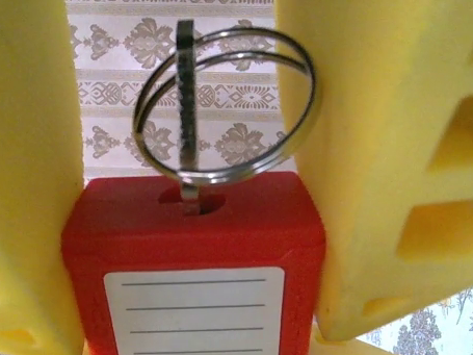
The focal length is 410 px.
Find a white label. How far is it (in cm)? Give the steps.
Position in the image: (199, 332)
Endpoints: (115, 338), (278, 332)
Size in the image = √((278 - 115)² + (338 - 332)²) = 163 px
Physical size ≈ 2.6 cm
Distance = focal length × physical size / size in the image = 410 × 2.6 / 163 = 6.5 cm
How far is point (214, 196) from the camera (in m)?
0.065
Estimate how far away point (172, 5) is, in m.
0.559
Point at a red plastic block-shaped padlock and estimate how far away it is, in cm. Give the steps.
Position in the image: (195, 304)
Endpoints: (77, 300), (315, 300)
Size in the image = 315 - 77 = 238 px
Physical size ≈ 3.7 cm
Distance = focal length × physical size / size in the image = 410 × 3.7 / 238 = 6.4 cm
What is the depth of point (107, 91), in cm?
58.7
